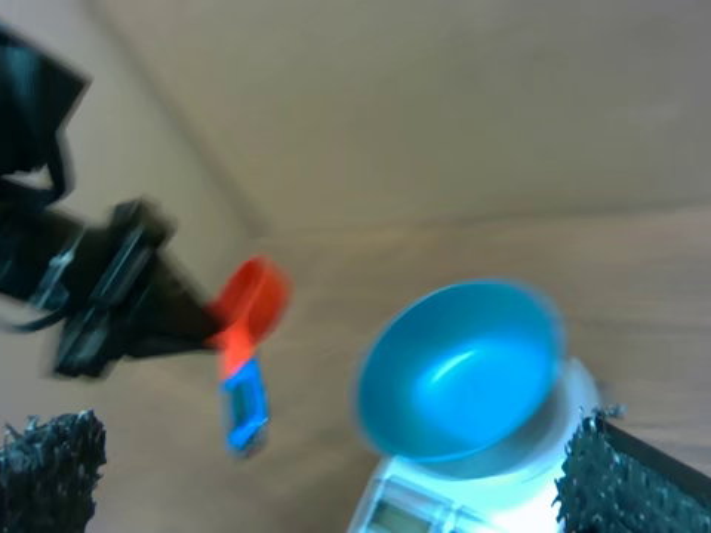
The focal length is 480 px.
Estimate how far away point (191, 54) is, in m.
0.80
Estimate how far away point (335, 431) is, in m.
0.53
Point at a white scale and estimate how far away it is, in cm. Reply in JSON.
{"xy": [483, 495], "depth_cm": 35.9}
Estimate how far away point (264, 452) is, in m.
0.57
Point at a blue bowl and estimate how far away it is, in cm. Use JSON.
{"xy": [464, 360], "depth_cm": 44.0}
